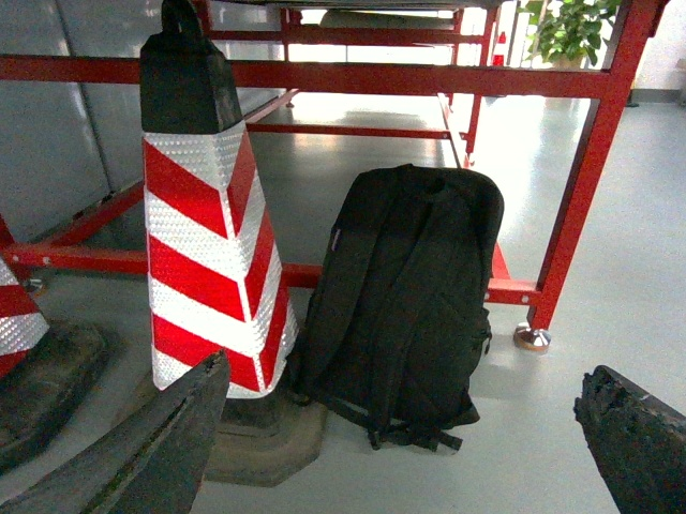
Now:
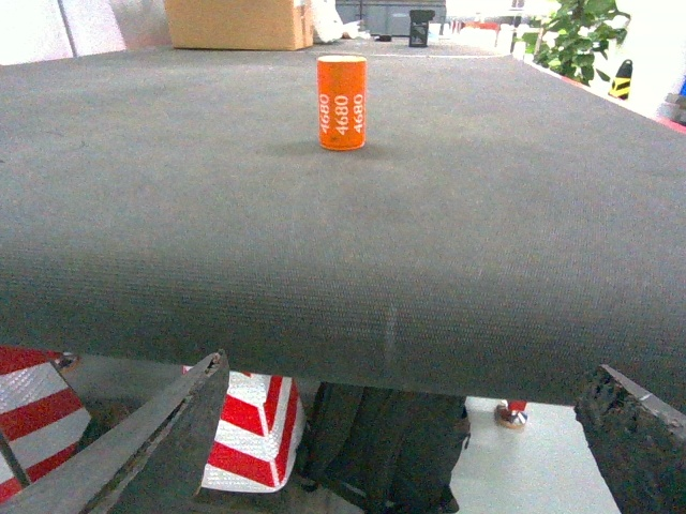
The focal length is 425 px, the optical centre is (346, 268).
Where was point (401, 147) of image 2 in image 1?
out of view
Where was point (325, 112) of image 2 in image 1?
out of view
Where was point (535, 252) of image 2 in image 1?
out of view
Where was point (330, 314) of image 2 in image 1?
out of view
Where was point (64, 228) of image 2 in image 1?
out of view
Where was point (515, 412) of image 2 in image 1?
[536, 332]
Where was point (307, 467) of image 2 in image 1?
[299, 378]
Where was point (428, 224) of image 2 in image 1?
out of view
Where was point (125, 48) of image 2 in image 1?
out of view
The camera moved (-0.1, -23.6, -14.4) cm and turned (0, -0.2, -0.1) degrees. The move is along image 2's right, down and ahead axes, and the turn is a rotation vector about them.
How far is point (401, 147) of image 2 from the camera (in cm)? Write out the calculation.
Same point in image 1: out of view, so can't triangulate
Depth by eye ≈ 42.8 cm
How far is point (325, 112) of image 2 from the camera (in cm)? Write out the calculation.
Same point in image 1: out of view, so can't triangulate
Depth by eye ≈ 39.7 cm
